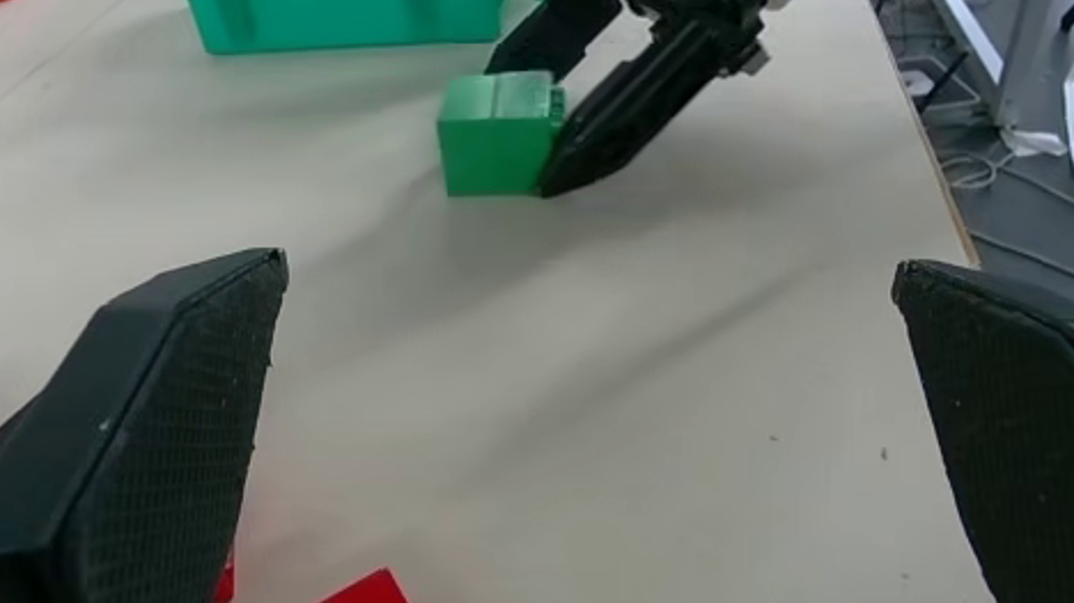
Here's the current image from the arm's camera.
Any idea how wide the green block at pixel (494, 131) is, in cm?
4.0 centimetres
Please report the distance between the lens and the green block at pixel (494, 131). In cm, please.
30.7 centimetres
